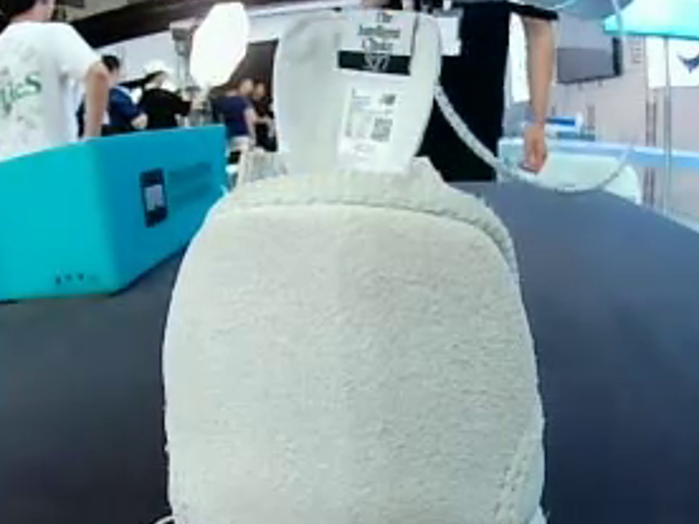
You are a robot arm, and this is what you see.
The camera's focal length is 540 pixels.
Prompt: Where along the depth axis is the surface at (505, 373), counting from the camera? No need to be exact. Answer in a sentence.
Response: In camera coordinates, the surface at (505, 373) has a depth of 0.06 metres.

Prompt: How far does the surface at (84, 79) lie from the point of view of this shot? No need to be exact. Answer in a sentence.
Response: Looking through the camera, the surface at (84, 79) is about 1.37 metres away.

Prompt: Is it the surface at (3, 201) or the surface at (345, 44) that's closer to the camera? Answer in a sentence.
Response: Of the two, the surface at (3, 201) and the surface at (345, 44), the one nearest the camera is the surface at (345, 44).

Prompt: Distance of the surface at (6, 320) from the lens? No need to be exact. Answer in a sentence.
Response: The picture puts the surface at (6, 320) at a depth of 0.41 metres.

